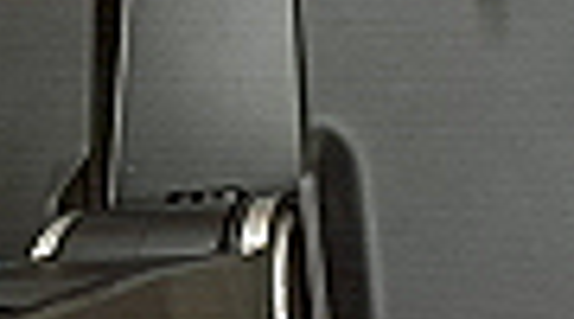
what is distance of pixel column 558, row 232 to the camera about 37.5 cm
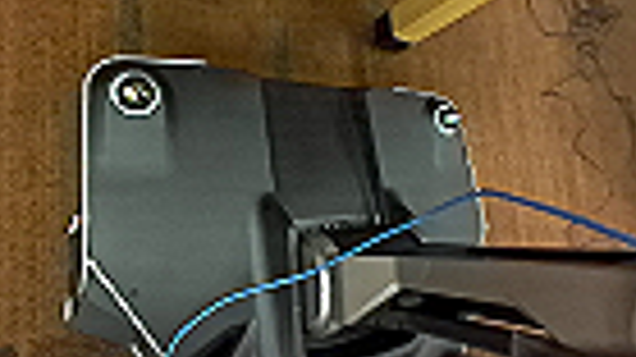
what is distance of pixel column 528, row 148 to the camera about 139.5 cm
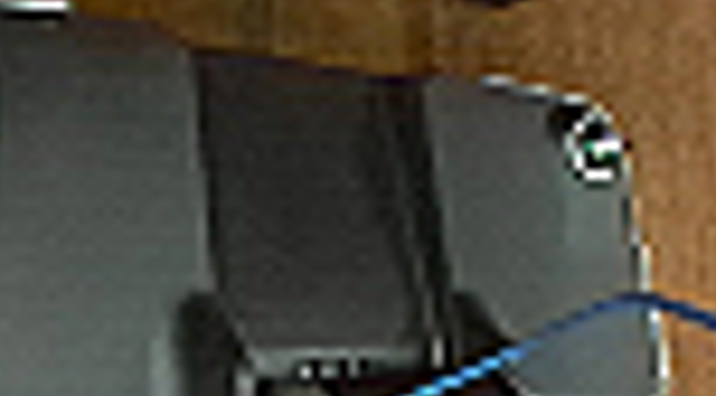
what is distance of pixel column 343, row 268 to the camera about 62.6 cm
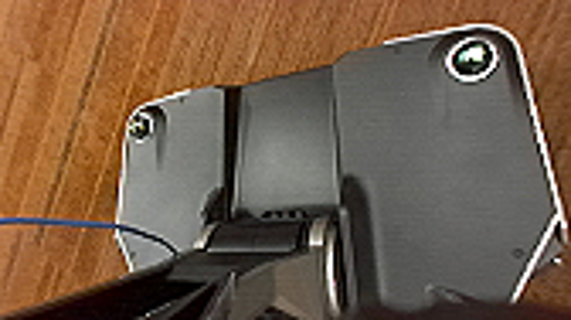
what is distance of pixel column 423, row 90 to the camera about 40.1 cm
